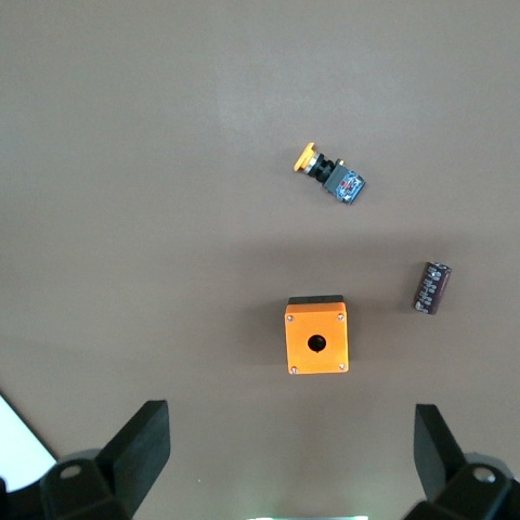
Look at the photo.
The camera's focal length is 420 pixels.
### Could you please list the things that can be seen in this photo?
There is an orange and black box with a round hole, a yellow-capped switch-like part with a blue section, a dark cylinder with pale markings, and two black gripper fingers on a grey surface.

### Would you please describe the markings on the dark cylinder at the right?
It has pale, light-coloured printed markings along its dark side.

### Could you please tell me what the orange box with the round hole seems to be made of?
Most likely plastic.

### What's the left-right separation from the fingertips to the small dark cylinder at pixel (431,287)? Round it. Don't use digits.
right by six inches

### How much up or down, in tool terms, separates the jaws' aim from the orange-capped black button at pixel (329,173)? Round it. Don't use digits.
up by five inches

### The orange-capped black button at pixel (329,173), relative to the gripper: left side or right side?
right

